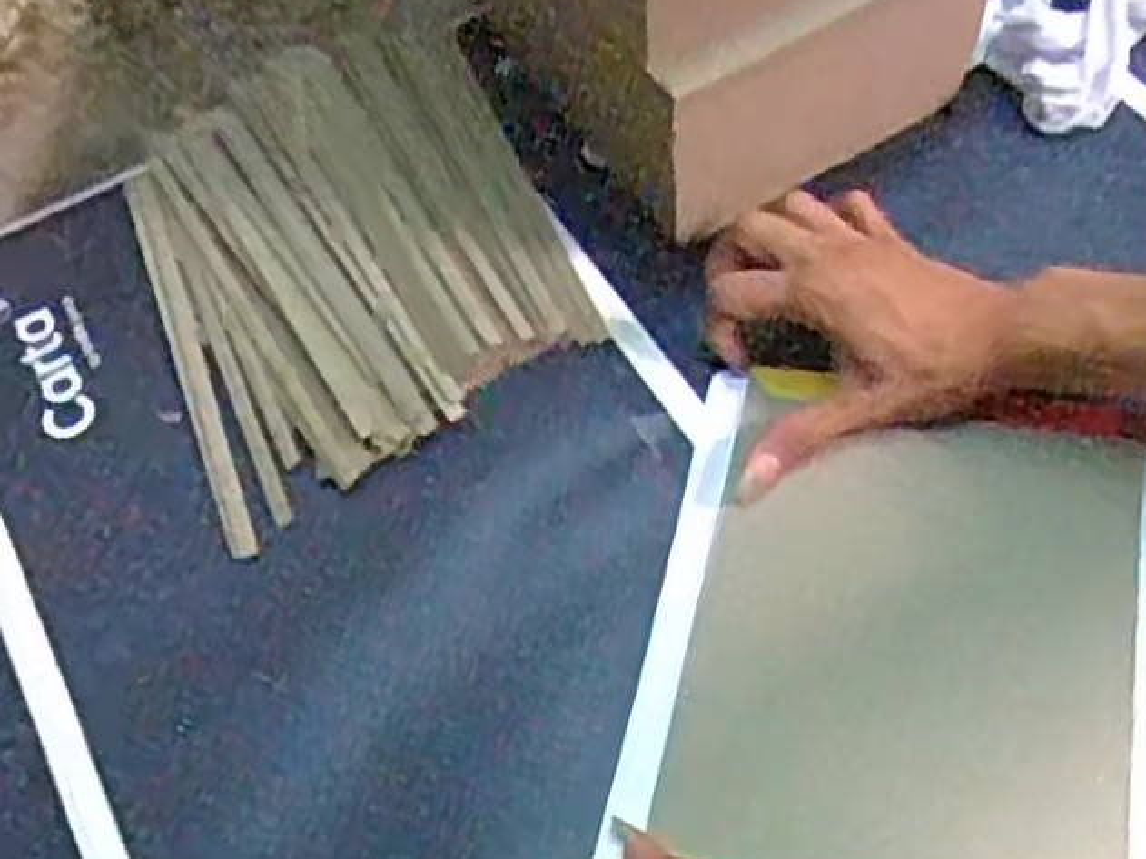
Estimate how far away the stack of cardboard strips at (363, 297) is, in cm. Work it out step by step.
Opposite edges: (186, 411), (550, 213)
Physical span ≈ 19.6 cm
Apparent span = √((550 − 186)² + (411 − 213)²) = 414 px
Focal length ≈ 1350 px
Distance = focal length × physical span ÷ apparent span = 1350 × 19.6 ÷ 414 = 63.9 cm
